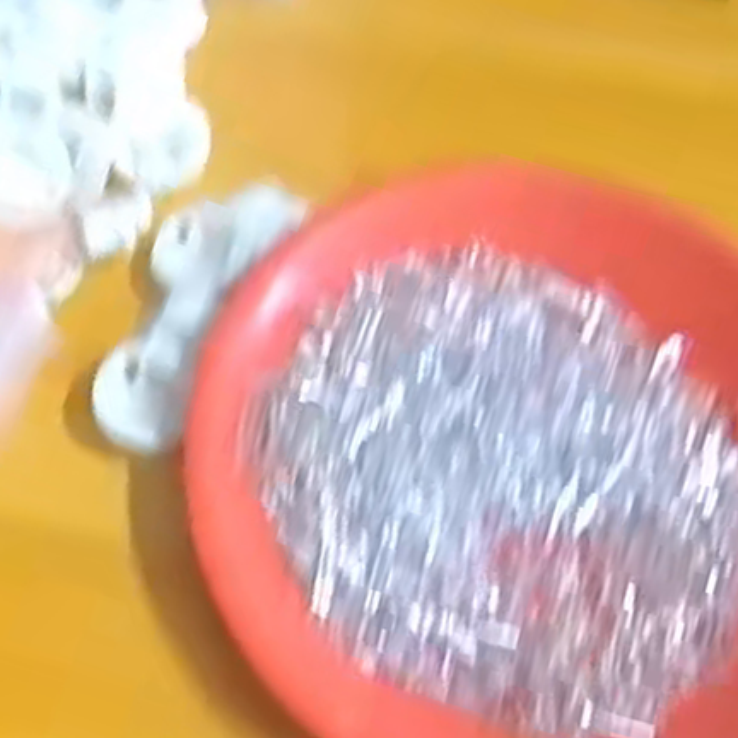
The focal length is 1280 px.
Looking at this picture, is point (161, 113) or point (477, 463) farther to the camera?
point (161, 113)

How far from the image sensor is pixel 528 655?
35.6 cm

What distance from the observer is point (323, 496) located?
359 mm

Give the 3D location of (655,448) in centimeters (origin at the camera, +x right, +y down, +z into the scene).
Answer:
(8.3, 2.3, 38.2)

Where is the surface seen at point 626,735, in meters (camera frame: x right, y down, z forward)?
(0.066, 0.095, 0.344)

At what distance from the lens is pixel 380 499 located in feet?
1.185

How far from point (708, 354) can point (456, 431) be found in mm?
87

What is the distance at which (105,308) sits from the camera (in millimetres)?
401

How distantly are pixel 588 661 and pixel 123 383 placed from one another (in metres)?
0.152

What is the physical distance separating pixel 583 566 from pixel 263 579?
0.301 feet

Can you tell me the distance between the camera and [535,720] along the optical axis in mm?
347

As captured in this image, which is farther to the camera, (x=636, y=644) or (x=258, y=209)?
(x=258, y=209)

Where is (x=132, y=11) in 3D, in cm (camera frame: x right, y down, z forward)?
(-8.4, -12.7, 44.0)

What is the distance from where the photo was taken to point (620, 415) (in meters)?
0.384

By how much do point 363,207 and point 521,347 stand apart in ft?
0.218

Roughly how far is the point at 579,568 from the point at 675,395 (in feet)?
0.203

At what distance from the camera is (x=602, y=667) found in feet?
1.166

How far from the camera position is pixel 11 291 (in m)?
0.254

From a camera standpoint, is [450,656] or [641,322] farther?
[641,322]

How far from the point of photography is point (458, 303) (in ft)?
1.287

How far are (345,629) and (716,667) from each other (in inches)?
3.92
